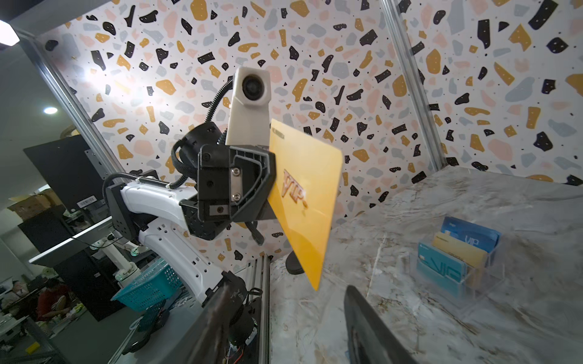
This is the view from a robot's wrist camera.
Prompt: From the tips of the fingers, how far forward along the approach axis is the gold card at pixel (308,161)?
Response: 21 mm.

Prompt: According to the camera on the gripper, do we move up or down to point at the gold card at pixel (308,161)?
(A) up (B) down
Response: A

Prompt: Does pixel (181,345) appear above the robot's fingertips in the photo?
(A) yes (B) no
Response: B

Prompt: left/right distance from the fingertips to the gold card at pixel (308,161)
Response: Right: 9 mm.

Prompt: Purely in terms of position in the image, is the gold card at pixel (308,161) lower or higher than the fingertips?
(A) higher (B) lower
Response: A

